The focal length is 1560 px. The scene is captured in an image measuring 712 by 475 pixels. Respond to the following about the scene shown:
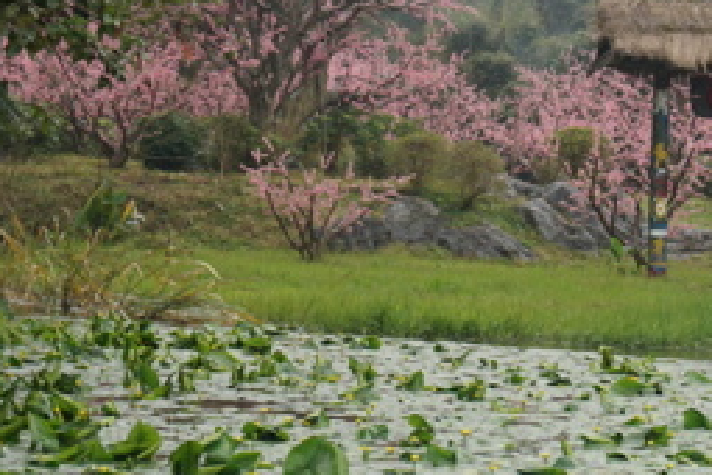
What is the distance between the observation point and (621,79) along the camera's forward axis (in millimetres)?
28925

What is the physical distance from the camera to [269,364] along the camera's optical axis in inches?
357

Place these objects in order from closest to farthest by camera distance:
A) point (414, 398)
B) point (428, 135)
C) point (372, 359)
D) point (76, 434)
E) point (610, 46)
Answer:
point (76, 434)
point (414, 398)
point (372, 359)
point (610, 46)
point (428, 135)

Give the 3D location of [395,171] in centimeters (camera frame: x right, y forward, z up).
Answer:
(60, 2369, 100)

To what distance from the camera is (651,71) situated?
19391 millimetres

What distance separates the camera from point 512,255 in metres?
21.3

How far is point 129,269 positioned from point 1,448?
7.03m

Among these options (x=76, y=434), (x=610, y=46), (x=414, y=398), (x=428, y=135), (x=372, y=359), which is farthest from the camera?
(x=428, y=135)

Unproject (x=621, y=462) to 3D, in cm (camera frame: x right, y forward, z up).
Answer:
(113, 663, -95)

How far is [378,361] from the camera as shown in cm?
1005

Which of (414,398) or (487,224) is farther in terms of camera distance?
(487,224)

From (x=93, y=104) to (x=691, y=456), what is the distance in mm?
19507

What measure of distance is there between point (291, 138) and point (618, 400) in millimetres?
16435

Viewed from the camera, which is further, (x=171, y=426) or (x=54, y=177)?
(x=54, y=177)

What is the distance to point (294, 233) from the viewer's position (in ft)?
69.9

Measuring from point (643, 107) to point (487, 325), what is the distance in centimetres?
1526

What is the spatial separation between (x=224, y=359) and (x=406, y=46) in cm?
2044

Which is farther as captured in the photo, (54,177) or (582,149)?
(582,149)

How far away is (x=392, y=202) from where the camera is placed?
71.8ft

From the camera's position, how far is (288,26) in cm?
2478

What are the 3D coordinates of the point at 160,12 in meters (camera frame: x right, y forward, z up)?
(-0.99, 7.91, 1.14)

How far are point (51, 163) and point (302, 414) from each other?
17.2 meters

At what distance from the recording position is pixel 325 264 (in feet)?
60.0
